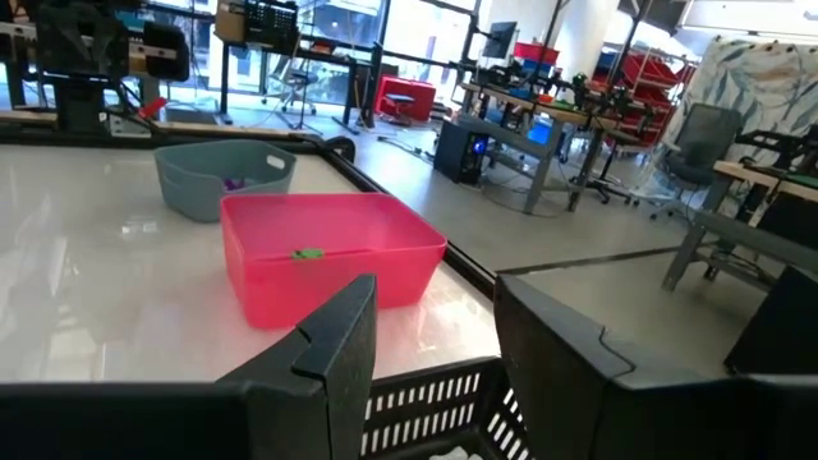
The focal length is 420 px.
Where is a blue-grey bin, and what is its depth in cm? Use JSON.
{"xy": [188, 179], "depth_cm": 44.4}
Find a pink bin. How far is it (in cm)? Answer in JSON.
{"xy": [371, 234], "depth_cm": 47.3}
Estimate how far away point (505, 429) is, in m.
0.261
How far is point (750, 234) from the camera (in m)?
2.412
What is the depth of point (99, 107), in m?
0.592
